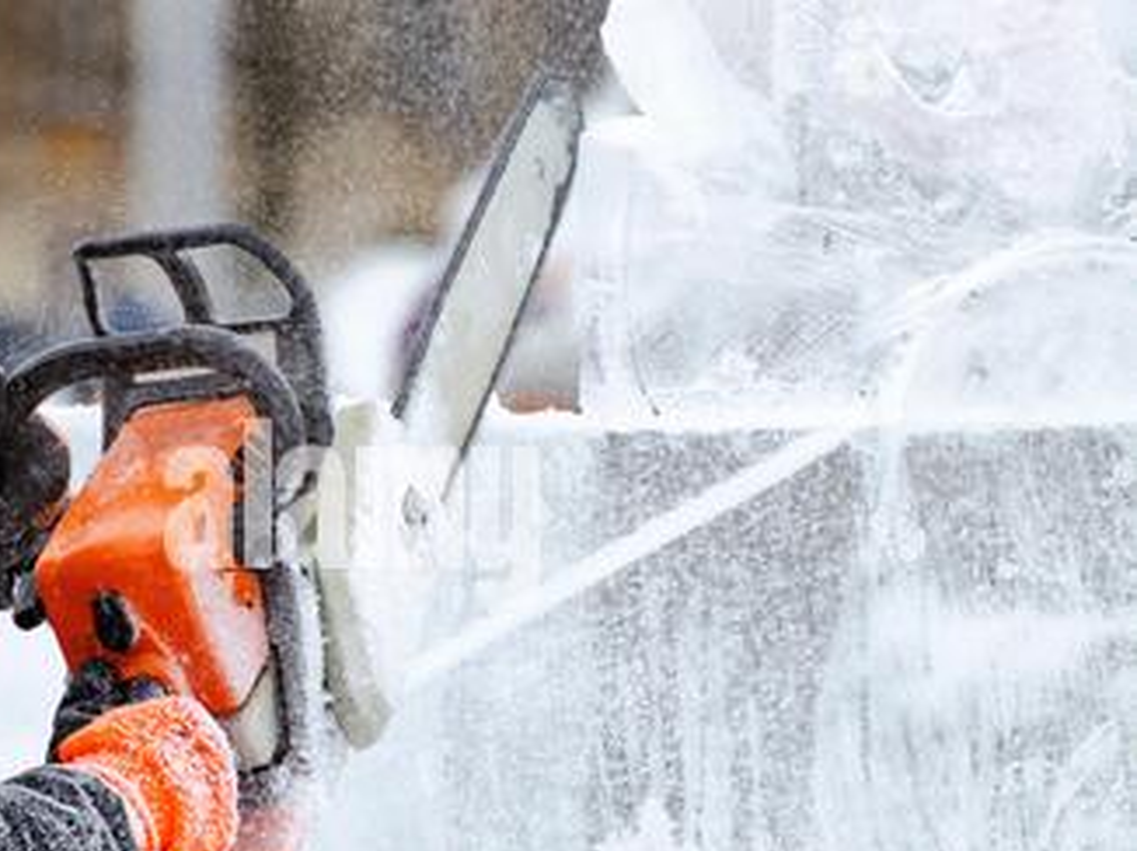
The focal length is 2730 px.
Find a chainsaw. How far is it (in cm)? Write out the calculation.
Pixel: (256, 469)
Edges: (123, 678), (542, 78)
Span in pixels = √((542 − 123)² + (678 − 78)²) = 732 px
True span ≈ 52.7 cm
Distance = focal length × true span ÷ span in pixels = 2730 × 52.7 ÷ 732 = 196.5 cm
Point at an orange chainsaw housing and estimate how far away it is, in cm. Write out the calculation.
Pixel: (165, 559)
Edges: (162, 406), (169, 692)
Span in pixels = √((169 − 162)² + (692 − 406)²) = 286 px
True span ≈ 20.3 cm
Distance = focal length × true span ÷ span in pixels = 2730 × 20.3 ÷ 286 = 193.8 cm
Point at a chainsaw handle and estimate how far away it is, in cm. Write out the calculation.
Pixel: (162, 364)
Edges: (22, 367), (291, 388)
Span in pixels = √((291 − 22)² + (388 − 367)²) = 270 px
True span ≈ 19.2 cm
Distance = focal length × true span ÷ span in pixels = 2730 × 19.2 ÷ 270 = 194.1 cm
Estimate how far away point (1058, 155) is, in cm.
259.1
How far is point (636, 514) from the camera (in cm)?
241.0
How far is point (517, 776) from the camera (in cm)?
242.0
